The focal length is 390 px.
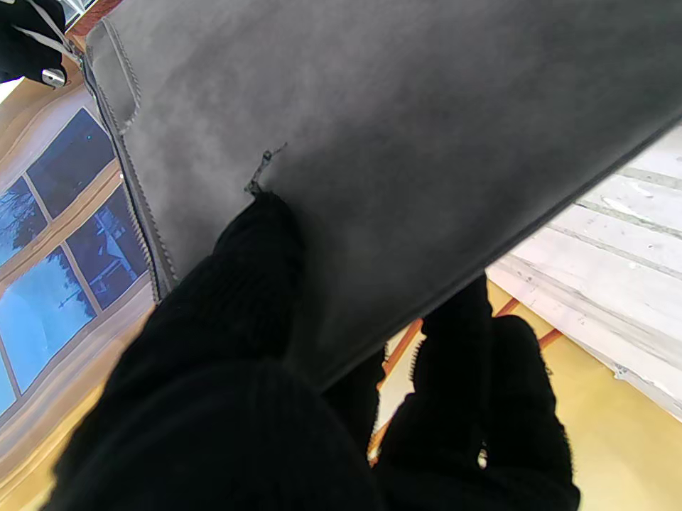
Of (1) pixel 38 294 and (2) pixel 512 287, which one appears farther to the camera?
(1) pixel 38 294

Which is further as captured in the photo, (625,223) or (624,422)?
(624,422)

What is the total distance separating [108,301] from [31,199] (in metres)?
0.398

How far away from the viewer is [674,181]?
0.221 m

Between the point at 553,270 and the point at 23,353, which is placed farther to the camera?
the point at 23,353

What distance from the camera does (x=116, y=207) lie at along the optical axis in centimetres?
73.7

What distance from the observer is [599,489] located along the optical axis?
1.514 ft

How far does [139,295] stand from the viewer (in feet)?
2.078

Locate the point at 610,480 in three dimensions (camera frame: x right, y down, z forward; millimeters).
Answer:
(303, 255, 466)

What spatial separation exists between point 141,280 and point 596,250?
63.6cm

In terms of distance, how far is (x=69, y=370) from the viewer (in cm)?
60.9

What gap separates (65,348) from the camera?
0.629 metres

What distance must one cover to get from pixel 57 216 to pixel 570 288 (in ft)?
3.011

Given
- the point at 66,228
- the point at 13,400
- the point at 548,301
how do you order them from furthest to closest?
the point at 66,228, the point at 13,400, the point at 548,301

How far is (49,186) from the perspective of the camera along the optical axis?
2.668 ft

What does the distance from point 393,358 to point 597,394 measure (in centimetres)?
25.0

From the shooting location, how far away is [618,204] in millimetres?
267

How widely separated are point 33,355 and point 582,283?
2.744 ft

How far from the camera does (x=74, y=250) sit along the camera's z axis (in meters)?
0.717

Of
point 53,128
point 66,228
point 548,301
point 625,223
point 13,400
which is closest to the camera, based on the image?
point 625,223

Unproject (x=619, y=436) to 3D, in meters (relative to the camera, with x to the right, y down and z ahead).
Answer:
(0.326, 0.215, 0.488)

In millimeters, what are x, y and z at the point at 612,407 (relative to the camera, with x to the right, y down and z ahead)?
(328, 185, 504)

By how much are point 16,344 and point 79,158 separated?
0.422 meters
